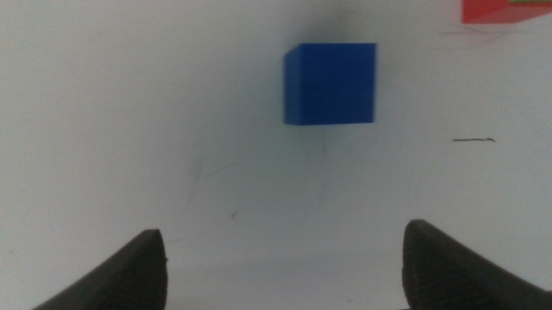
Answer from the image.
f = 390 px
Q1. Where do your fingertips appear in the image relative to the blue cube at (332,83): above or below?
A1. Below

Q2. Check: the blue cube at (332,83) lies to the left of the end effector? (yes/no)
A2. No

